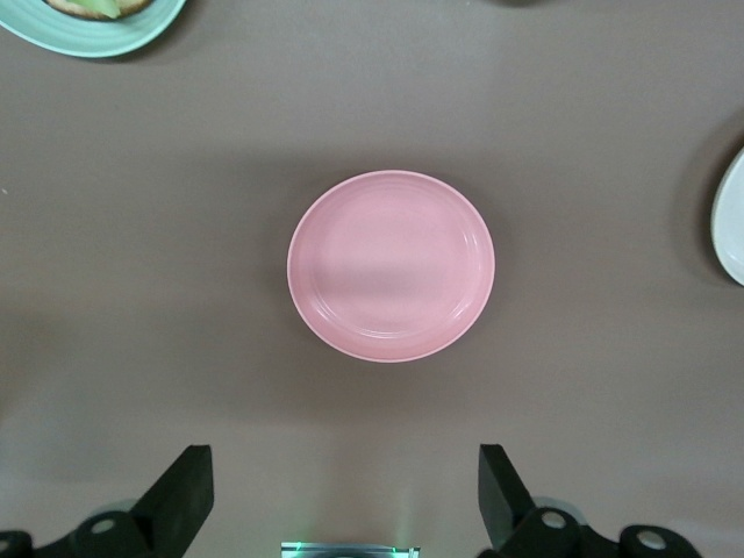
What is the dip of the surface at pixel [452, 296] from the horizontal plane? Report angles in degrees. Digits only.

20

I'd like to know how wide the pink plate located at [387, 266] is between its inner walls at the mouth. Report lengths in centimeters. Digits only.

19

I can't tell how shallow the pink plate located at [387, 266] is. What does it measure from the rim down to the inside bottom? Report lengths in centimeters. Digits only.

2

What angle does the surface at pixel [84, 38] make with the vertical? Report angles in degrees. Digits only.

69

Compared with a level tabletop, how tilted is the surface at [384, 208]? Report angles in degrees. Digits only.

3

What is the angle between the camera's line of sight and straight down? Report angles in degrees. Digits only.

23

